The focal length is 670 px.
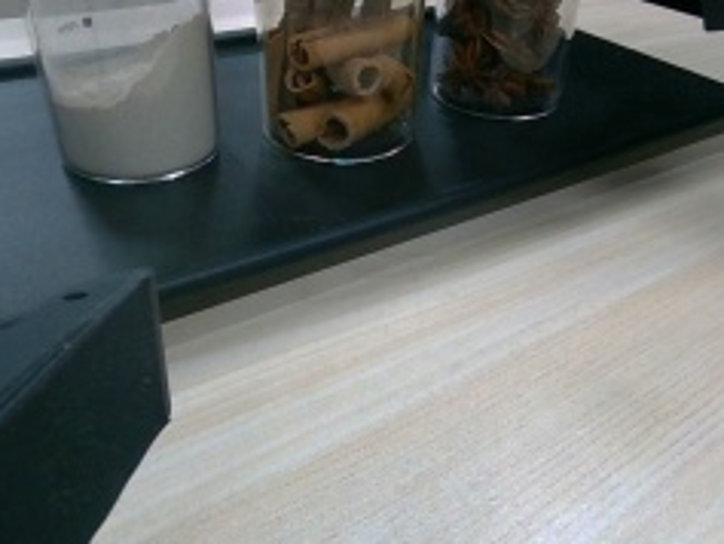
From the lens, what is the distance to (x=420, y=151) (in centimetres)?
31.6

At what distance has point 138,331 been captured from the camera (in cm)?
8.8

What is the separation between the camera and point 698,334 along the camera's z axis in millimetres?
227

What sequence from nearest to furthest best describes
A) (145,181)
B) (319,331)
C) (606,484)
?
(606,484)
(319,331)
(145,181)

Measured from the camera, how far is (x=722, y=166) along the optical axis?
33.5 cm

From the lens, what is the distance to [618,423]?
7.64 inches

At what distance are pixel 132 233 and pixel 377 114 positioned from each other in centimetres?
11.6

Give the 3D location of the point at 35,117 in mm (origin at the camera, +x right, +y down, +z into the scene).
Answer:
(-155, -74, 328)

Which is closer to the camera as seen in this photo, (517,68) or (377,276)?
(377,276)

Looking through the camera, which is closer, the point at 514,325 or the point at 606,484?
the point at 606,484

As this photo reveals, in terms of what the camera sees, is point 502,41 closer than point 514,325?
No

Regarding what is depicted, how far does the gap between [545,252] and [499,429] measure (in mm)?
98

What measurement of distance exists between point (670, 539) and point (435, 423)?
0.224ft

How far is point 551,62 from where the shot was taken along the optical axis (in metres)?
0.337

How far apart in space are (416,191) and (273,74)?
8.3 centimetres

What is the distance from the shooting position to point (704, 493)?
6.85 inches

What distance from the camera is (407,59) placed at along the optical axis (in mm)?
296

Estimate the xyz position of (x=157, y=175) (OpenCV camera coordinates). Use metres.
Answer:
(-0.084, -0.040, 0.281)

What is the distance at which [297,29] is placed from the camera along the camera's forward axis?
0.280 metres

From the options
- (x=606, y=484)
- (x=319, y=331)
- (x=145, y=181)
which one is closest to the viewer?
(x=606, y=484)

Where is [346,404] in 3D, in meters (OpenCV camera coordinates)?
(-0.004, 0.039, 0.199)

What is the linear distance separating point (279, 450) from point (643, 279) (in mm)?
156

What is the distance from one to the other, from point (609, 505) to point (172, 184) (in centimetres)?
20.4
